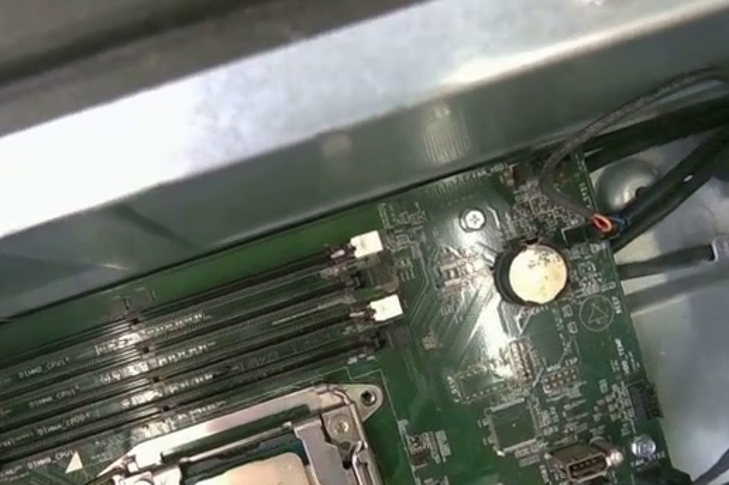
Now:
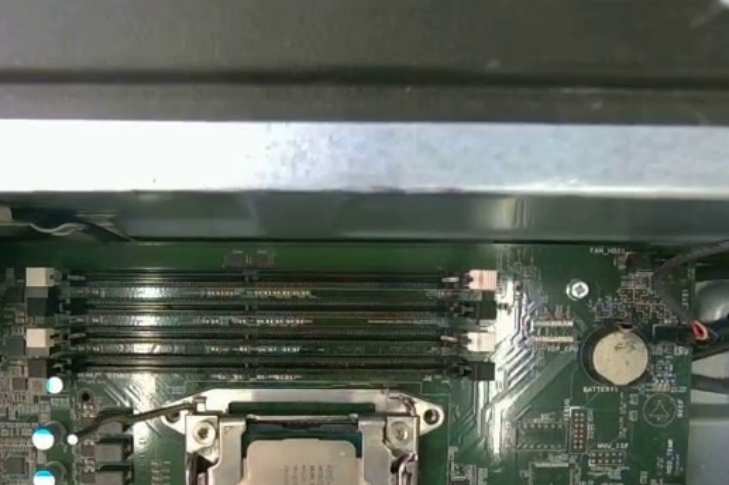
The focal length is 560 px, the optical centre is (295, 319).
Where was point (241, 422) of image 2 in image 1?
[175, 469]
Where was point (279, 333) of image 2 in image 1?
[186, 365]
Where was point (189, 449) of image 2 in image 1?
out of view
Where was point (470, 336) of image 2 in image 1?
[373, 305]
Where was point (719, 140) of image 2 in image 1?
[325, 49]
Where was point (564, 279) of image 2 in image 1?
[456, 214]
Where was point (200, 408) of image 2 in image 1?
[132, 467]
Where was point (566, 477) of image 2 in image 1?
[526, 412]
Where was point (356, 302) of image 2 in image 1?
[252, 308]
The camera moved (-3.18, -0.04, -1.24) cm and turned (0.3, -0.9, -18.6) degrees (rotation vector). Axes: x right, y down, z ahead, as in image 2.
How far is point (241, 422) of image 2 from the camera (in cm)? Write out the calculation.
In image 1: (175, 469)
Lens distortion: small
With the camera's turn undone = (175, 469) rotated by (-0.3, 0.9, 18.6) degrees = (142, 427)
Parallax in x = 142 - 241 = -99 px
Pixels from centre = 142 - 295 = -153 px
Depth = (focal length * move right - pixels from centre * move ahead) / parallax = (560 * (-3.18) - (-153) * (-1.24)) / (-99) = (-1780.8 - 189.72) / (-99) = -1970.52 / (-99) = 19.9 cm
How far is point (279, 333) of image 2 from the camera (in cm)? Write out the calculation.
In image 1: (186, 365)
Lens distortion: small
With the camera's turn undone = (186, 365) rotated by (-0.3, 0.9, 18.6) degrees = (186, 332)
Parallax in x = 186 - 279 = -93 px
Pixels from centre = 186 - 295 = -109 px
Depth = (focal length * move right - pixels from centre * move ahead) / parallax = (560 * (-3.18) - (-109) * (-1.24)) / (-93) = (-1780.8 - 135.16) / (-93) = -1915.96 / (-93) = 20.6 cm
